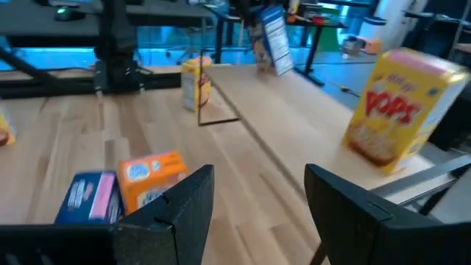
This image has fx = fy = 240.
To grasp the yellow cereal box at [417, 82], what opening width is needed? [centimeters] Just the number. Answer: 8.4
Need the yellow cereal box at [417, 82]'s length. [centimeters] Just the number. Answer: 12.7
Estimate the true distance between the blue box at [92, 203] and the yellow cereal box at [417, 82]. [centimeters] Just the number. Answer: 33.5
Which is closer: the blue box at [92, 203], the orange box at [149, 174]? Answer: blue box
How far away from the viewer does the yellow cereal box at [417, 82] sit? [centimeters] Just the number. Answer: 23.1
